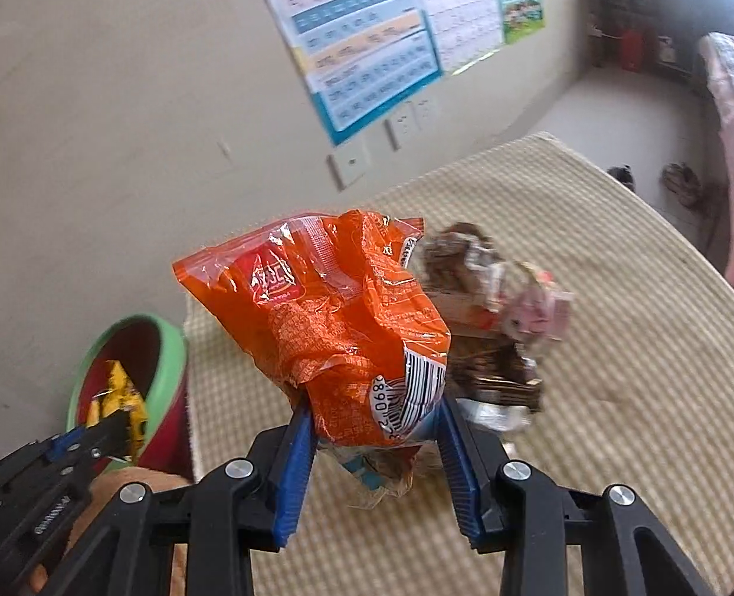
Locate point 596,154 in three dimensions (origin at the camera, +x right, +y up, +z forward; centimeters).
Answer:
(81.3, 52.6, 103.3)

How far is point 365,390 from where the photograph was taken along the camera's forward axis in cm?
10.6

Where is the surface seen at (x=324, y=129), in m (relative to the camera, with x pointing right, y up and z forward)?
(-0.084, 0.330, 0.652)

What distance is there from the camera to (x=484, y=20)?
806 millimetres

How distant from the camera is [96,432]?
151mm

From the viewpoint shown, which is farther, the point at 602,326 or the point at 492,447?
the point at 602,326

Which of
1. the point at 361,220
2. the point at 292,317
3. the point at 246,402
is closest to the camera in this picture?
the point at 292,317

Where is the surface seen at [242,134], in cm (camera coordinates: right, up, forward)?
(-21.1, 27.8, 54.3)

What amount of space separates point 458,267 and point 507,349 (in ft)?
0.235

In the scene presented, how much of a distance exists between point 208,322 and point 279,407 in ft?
0.535

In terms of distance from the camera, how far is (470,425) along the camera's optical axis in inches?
3.73

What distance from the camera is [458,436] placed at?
0.299 feet

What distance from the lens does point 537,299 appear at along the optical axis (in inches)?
9.49

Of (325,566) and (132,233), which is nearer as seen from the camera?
(325,566)

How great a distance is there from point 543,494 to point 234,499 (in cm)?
6.7

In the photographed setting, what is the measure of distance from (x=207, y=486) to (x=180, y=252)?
57.4 centimetres

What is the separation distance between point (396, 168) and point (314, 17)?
1.361 feet

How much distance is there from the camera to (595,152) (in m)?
1.039

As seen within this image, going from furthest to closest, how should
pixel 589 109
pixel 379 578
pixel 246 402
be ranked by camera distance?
pixel 589 109 → pixel 246 402 → pixel 379 578

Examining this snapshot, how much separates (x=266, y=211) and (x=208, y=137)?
18.5 cm

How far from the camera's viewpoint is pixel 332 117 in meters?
0.653

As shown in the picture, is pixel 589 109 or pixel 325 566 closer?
pixel 325 566

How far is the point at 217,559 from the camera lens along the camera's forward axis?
0.048m
